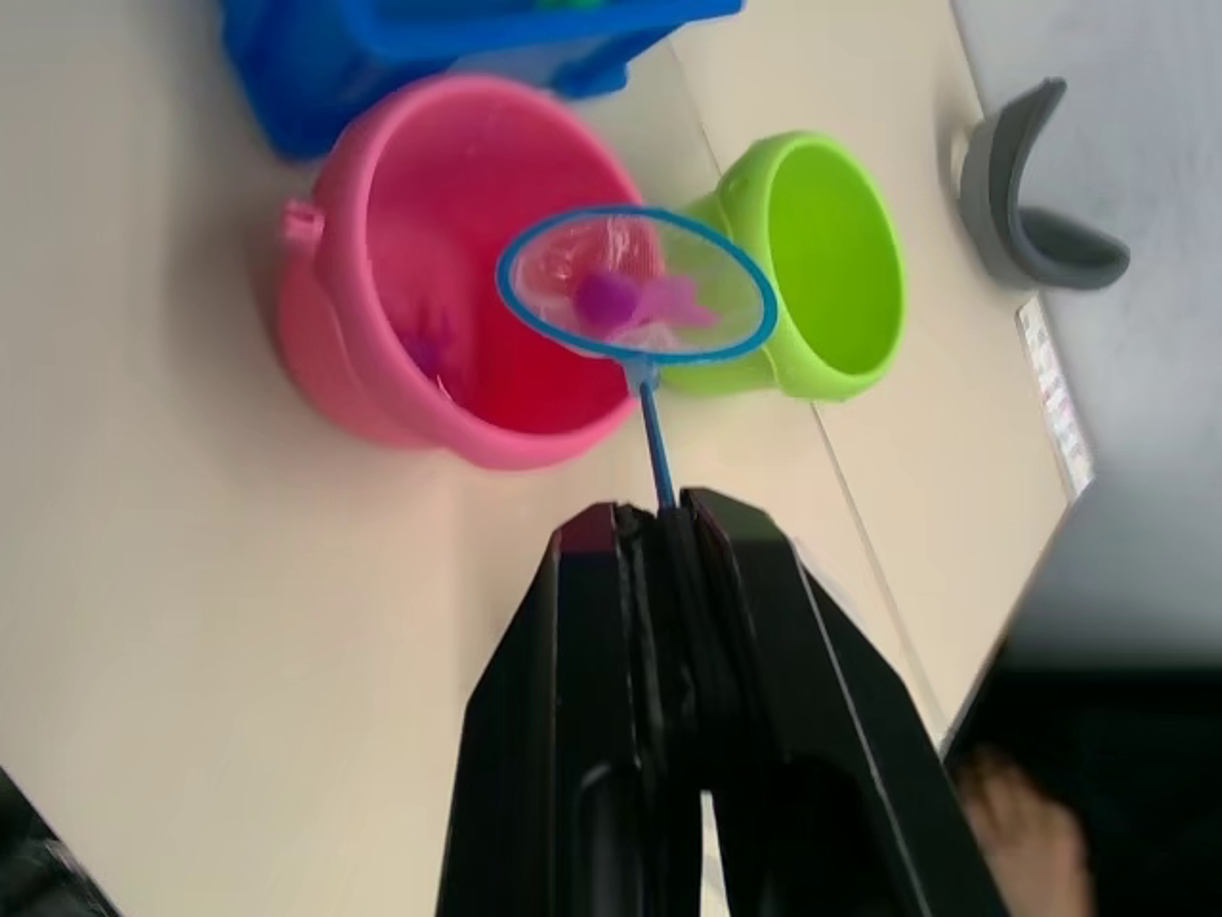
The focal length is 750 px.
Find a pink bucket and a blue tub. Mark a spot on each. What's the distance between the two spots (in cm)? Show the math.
Pink bucket: pixel (422, 392), depth ~ 18.7 cm
Blue tub: pixel (316, 62), depth ~ 20.4 cm
Offset in the image plane ~ 9.9 cm
Depth offset = 20.4 - 18.7 = 1.7 cm
Total distance = sqrt(offset in the image plane**2 + depth offset**2) = sqrt(9.9**2 + 1.7**2) = 10.0 cm
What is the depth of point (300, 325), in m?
0.211
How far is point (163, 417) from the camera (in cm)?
21.1
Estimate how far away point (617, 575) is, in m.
0.070
